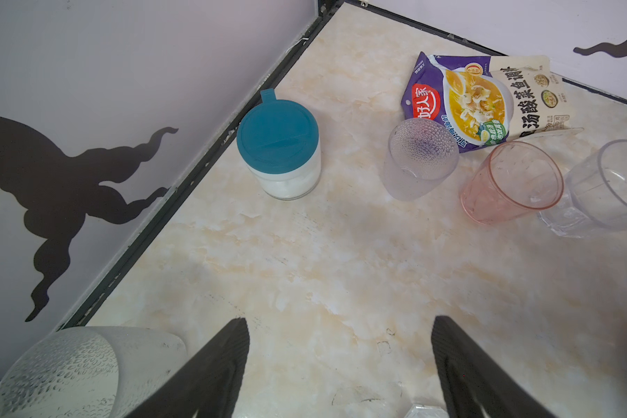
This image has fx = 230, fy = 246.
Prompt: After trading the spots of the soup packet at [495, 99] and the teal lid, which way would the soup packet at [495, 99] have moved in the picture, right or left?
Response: left

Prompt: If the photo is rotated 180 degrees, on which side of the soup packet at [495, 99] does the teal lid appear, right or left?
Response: right

